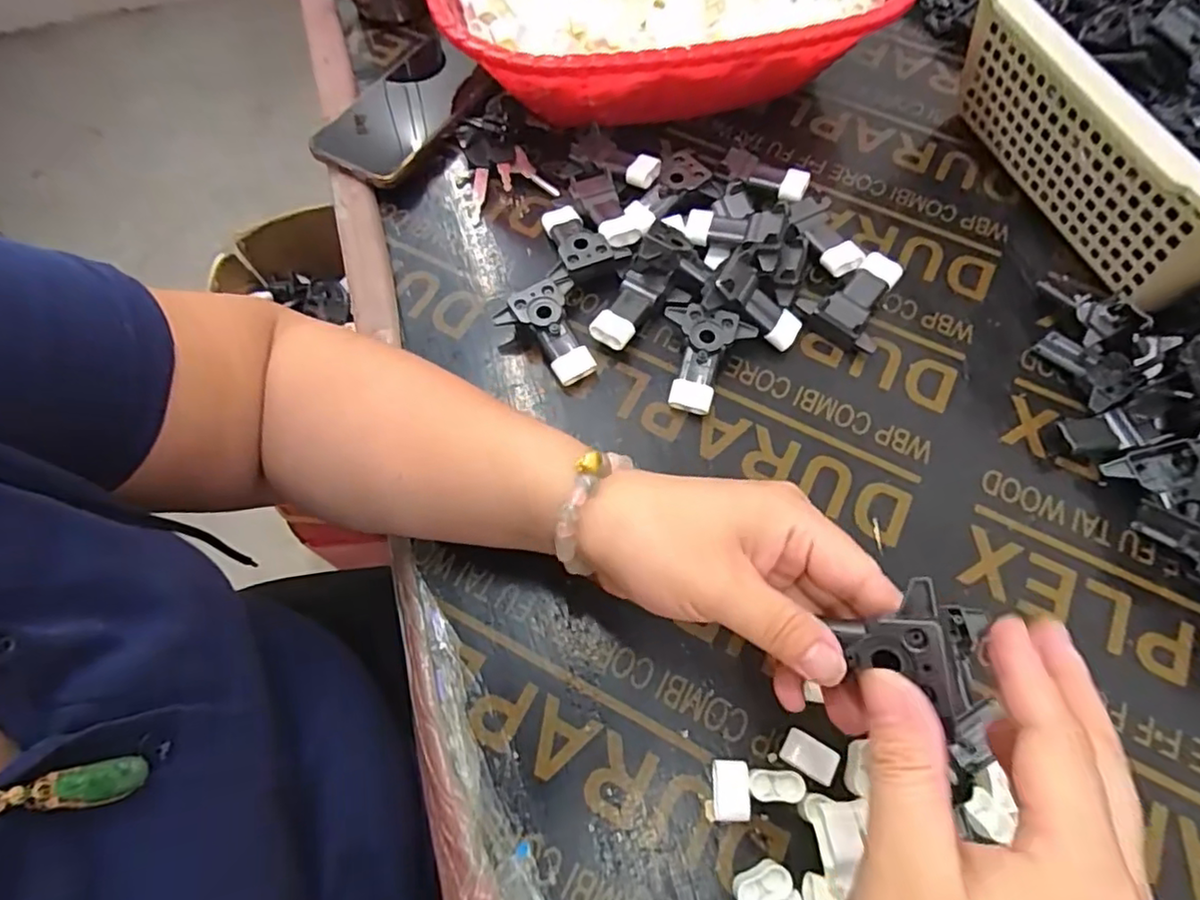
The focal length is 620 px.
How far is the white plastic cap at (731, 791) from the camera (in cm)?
30.7
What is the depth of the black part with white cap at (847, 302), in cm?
42.1
